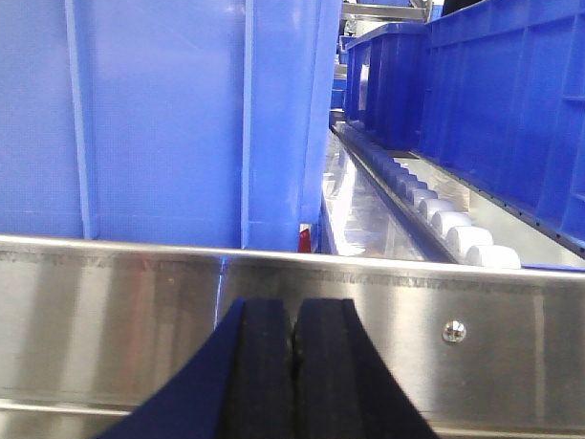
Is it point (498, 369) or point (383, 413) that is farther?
point (498, 369)

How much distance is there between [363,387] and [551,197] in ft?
0.899

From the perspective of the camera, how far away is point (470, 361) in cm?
20.7

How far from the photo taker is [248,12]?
0.193 meters

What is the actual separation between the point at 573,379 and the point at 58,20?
0.262m

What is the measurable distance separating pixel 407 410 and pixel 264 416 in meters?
0.022

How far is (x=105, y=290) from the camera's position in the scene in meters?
0.205

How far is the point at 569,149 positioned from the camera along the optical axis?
30.0 cm

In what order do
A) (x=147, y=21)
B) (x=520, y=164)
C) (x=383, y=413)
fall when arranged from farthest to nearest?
1. (x=520, y=164)
2. (x=147, y=21)
3. (x=383, y=413)

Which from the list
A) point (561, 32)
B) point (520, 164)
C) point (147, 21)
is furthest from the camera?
point (520, 164)

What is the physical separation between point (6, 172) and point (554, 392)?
26.0 cm

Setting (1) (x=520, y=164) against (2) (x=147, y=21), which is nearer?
(2) (x=147, y=21)

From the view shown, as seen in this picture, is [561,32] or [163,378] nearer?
[163,378]

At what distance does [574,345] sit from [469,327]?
0.044 m

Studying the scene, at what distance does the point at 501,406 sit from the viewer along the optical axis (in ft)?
0.685

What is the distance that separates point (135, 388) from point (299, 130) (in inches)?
5.30

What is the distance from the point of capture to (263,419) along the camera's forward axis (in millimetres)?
75

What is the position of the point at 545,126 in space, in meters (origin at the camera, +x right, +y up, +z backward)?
(0.170, 0.063, -0.324)

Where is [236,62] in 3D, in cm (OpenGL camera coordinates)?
(-2.4, 6.7, -19.9)

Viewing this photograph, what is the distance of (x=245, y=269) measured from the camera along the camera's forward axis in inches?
8.06

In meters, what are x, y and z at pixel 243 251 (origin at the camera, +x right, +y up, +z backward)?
(-0.021, -0.013, -0.203)

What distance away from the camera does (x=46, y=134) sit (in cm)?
21.0

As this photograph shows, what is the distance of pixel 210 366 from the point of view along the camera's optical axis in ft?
0.278
